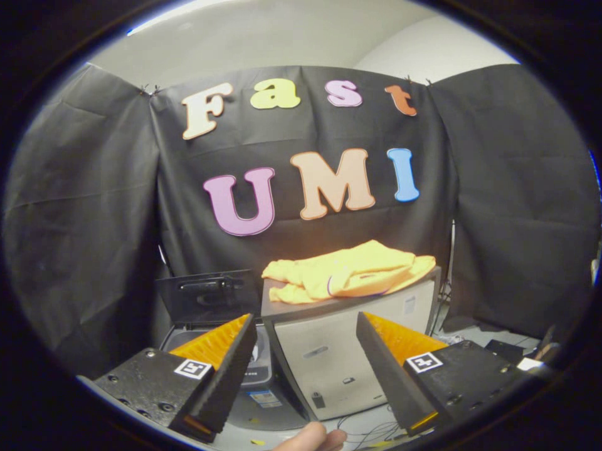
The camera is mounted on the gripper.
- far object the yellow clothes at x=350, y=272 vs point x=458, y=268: point x=458, y=268
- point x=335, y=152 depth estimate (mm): 799
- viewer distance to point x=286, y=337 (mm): 315
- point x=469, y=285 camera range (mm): 941
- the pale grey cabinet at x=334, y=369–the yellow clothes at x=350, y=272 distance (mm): 280
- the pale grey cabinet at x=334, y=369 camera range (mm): 351
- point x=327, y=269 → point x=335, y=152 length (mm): 602
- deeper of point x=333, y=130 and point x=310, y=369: point x=333, y=130
